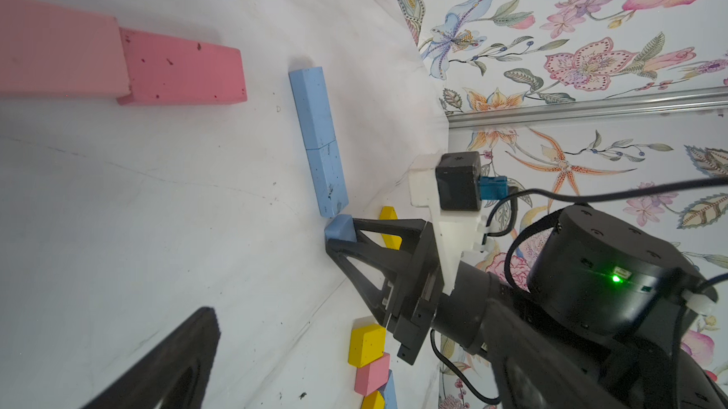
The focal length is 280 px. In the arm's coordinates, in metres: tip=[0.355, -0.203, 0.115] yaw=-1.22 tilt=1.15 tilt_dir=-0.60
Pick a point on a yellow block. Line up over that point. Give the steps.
Yellow block: pixel (366, 349)
Where the gripper would land: (177, 279)
Error right in the image: about 0.192 m
Error up in the image: about -0.113 m
Image right, in the arm's axes = (cos(yaw), sin(yaw)) = (cos(-1.22), sin(-1.22)) = (0.344, -0.939)
Image up, in the arm's axes = (-sin(yaw), cos(yaw)) = (0.939, 0.344)
Move = error right * image right + error up * image up = 0.192 * (0.344, -0.939) + (-0.113) * (0.939, 0.344) = (-0.040, -0.219) m
New position = tip + move = (0.355, -0.203) + (-0.040, -0.219) = (0.315, -0.422) m
Length of the move = sqrt((-0.040)^2 + (-0.219)^2) = 0.223 m
Lined up before moving (within 0.02 m)? 0.223 >= 0.02, so no
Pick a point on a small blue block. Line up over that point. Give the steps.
Small blue block: pixel (388, 389)
Where the gripper would land: (177, 279)
Error right in the image: about 0.253 m
Error up in the image: about -0.183 m
Image right, in the arm's axes = (cos(yaw), sin(yaw)) = (cos(-1.22), sin(-1.22)) = (0.344, -0.939)
Image up, in the arm's axes = (-sin(yaw), cos(yaw)) = (0.939, 0.344)
Move = error right * image right + error up * image up = 0.253 * (0.344, -0.939) + (-0.183) * (0.939, 0.344) = (-0.085, -0.301) m
New position = tip + move = (0.355, -0.203) + (-0.085, -0.301) = (0.270, -0.504) m
Length of the move = sqrt((-0.085)^2 + (-0.301)^2) = 0.313 m
Lined up before moving (within 0.02 m)? 0.313 >= 0.02, so no
